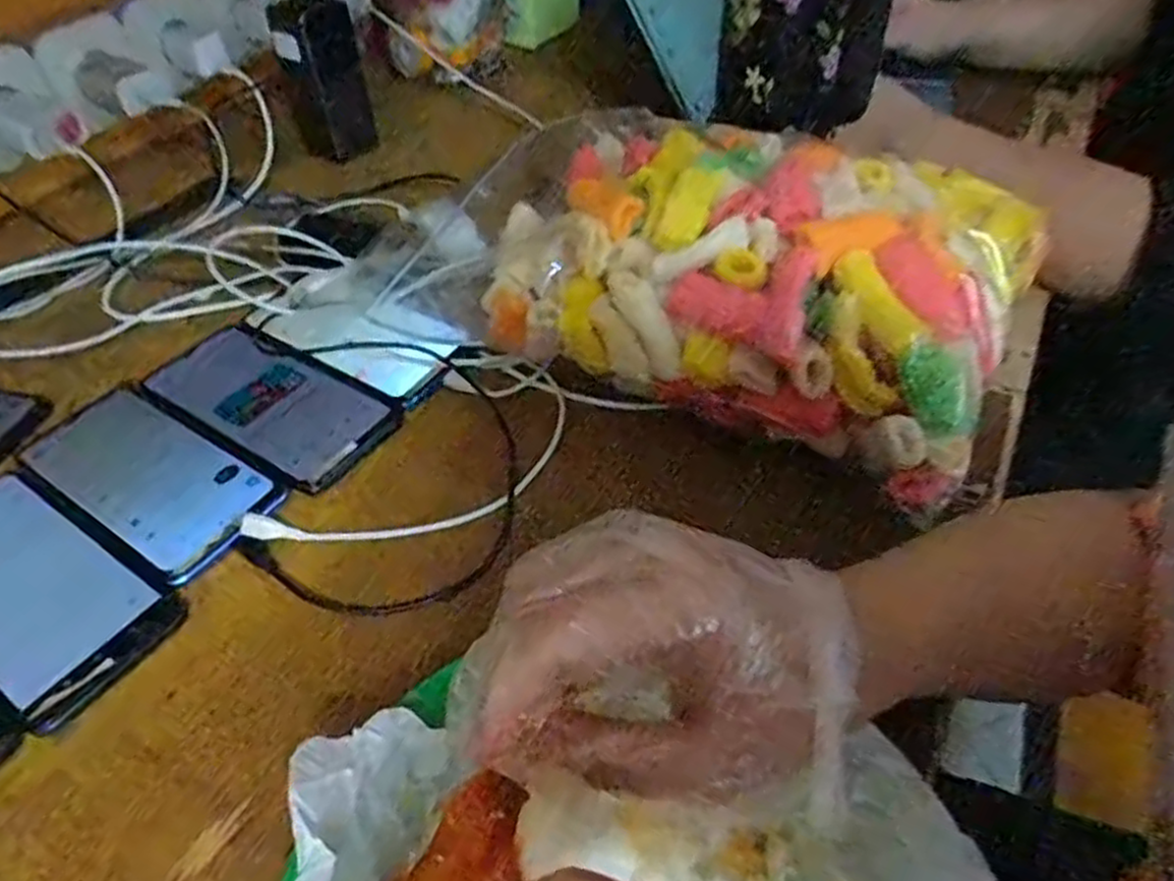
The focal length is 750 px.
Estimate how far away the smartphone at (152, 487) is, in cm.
41.7
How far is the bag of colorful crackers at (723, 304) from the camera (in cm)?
42.7
